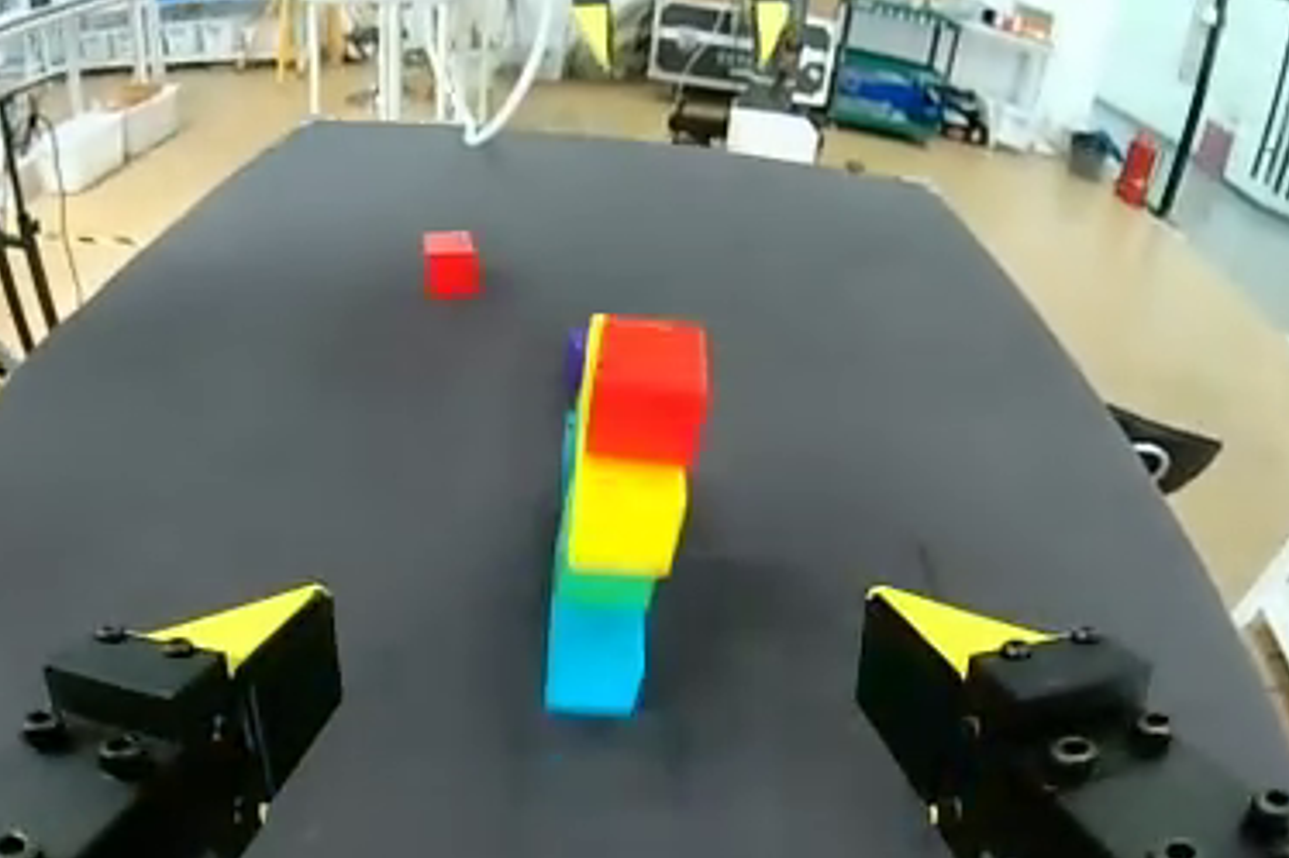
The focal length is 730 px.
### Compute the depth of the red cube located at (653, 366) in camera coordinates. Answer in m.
0.190 m

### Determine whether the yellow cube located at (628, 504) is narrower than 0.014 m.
no

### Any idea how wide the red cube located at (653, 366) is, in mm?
29 mm

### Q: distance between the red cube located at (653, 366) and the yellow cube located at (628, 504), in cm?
3.9 cm

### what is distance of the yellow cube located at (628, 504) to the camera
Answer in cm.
19.6 cm

